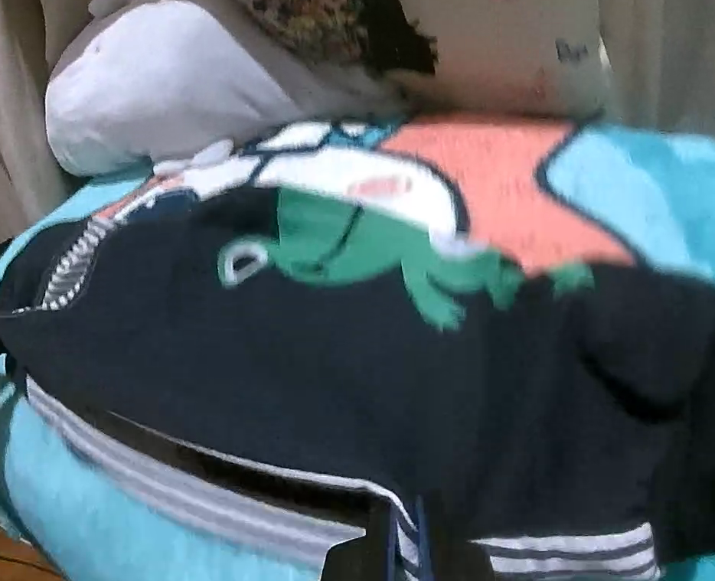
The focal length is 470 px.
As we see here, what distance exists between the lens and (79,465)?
18.9cm

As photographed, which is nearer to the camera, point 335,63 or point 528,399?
point 528,399

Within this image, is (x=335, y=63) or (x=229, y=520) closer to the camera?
(x=229, y=520)

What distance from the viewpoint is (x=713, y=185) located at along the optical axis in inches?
9.38

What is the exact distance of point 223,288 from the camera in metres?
0.218

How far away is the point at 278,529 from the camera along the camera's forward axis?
0.433 feet

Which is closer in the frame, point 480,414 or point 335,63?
point 480,414

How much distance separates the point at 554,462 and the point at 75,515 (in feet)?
0.654

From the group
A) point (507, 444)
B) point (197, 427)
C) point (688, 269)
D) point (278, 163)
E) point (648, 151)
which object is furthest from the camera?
point (278, 163)

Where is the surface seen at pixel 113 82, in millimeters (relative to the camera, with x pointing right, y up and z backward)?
(-253, 228, -411)

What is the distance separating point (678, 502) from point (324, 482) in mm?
103

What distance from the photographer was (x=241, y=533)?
138mm

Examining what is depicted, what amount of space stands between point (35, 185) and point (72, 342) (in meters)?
0.478

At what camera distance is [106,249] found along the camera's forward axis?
0.260m

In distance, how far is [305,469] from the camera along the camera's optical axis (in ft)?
0.439

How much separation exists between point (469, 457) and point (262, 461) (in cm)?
6.5

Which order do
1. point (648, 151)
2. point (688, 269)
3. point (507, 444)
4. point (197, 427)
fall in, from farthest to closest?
point (648, 151)
point (688, 269)
point (197, 427)
point (507, 444)

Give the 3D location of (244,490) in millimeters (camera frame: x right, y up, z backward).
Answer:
(-38, -63, -139)

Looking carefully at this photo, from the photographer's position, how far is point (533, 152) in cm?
29.9

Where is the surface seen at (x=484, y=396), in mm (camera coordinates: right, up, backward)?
(41, -34, -145)

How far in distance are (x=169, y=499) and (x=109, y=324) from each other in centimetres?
10.1

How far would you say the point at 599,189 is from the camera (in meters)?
0.255

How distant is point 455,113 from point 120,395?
33.2cm
